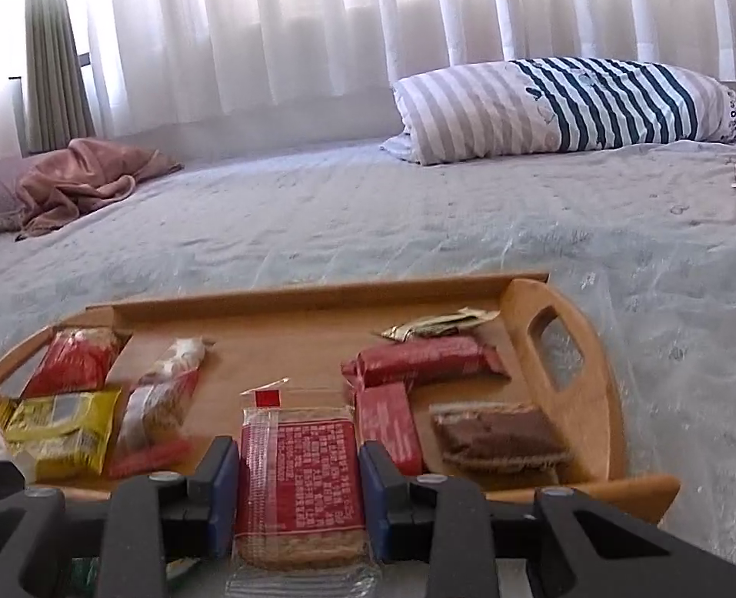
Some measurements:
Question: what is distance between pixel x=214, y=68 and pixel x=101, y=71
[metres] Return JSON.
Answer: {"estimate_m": 0.38}

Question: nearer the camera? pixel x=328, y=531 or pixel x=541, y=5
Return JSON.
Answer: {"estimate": "pixel x=328, y=531"}

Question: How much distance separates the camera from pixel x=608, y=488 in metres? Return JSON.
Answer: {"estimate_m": 0.20}

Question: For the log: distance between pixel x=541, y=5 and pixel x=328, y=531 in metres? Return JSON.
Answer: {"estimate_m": 1.72}

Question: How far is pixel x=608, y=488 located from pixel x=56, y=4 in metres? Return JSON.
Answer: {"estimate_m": 1.89}

